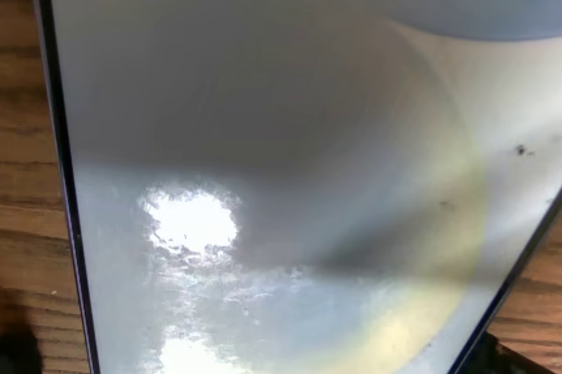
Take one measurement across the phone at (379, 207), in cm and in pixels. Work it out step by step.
Physical span ≈ 8.7 cm
Endpoints: (67, 207), (561, 207)
Apparent span = 561 - 67 = 494 px
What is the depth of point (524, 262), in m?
0.081
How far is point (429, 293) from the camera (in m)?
0.084
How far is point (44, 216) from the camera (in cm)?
7.5
